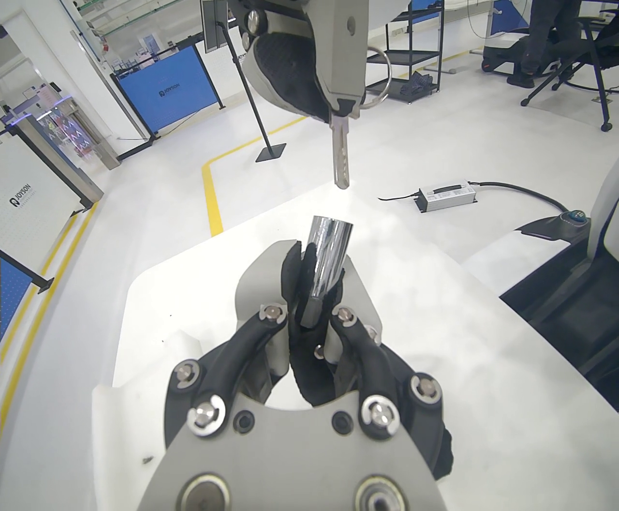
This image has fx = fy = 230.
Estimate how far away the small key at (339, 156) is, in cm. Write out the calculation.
Actual size ≈ 3.3 cm
Edge pixels: (339, 116), (340, 187)
Size in the image = √((340 − 339)² + (187 − 116)²) = 71 px
Depth = focal length × actual size ÷ size in the image = 230 × 3.3 ÷ 71 = 10.7 cm
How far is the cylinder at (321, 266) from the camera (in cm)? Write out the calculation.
Actual size ≈ 5.1 cm
Edge pixels: (307, 327), (333, 218)
Size in the image = √((333 − 307)² + (327 − 218)²) = 112 px
Depth = focal length × actual size ÷ size in the image = 230 × 5.1 ÷ 112 = 10.5 cm
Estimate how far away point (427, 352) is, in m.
0.287
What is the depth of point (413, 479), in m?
0.049
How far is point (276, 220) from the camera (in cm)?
54.3
